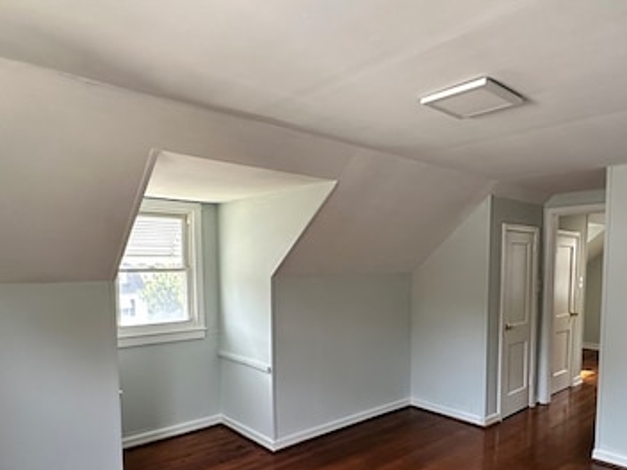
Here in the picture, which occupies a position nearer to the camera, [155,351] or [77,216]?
[77,216]

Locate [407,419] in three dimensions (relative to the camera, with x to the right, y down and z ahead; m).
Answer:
(0.94, 1.86, 4.39)

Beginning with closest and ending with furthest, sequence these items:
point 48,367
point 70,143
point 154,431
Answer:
point 70,143 → point 48,367 → point 154,431

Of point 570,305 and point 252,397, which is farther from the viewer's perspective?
point 570,305

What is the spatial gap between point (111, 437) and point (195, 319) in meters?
1.48

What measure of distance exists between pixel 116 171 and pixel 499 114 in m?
1.93

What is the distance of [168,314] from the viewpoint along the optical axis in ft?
13.9

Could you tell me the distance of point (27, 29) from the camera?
1.66 m

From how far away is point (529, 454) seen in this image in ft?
11.3

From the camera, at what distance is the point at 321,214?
3.39 metres

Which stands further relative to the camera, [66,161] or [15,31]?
[66,161]

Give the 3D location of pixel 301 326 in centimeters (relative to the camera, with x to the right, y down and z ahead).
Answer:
(-9, 81, 395)

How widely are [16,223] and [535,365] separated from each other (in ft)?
15.6

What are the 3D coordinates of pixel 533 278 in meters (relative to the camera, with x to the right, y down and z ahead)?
(2.30, 0.48, 4.68)

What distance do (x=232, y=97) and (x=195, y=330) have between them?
2693 millimetres

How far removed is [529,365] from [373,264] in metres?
2.09

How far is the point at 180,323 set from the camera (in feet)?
14.0

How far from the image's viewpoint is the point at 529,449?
3.56m

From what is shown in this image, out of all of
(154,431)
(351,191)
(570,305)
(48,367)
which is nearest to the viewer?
(48,367)

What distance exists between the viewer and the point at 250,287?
4005 millimetres

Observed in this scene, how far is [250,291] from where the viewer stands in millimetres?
4005

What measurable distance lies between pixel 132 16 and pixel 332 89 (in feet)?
2.72

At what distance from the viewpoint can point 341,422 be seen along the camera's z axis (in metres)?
4.17
